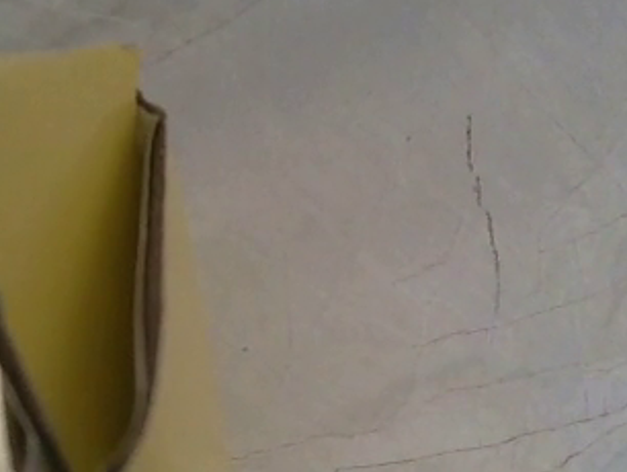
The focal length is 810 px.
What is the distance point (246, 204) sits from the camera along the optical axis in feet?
0.608

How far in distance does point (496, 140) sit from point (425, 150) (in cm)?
1.7

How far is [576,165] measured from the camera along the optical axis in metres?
0.196

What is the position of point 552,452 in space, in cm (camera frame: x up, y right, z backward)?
(-5.1, 5.6, -19.1)

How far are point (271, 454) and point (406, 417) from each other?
33mm

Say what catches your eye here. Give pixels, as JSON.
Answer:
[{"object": "paper box", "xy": [76, 273]}]

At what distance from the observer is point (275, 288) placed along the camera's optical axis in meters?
0.185

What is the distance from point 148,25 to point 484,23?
3.04 inches

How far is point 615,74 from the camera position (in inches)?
7.84

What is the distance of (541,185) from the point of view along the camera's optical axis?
195 millimetres

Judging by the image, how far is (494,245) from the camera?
19.3 centimetres

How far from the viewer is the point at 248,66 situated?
0.188 metres

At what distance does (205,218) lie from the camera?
0.184 m

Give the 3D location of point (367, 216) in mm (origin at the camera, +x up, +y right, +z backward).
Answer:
(4, 12, -189)

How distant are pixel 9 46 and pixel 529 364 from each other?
140 millimetres
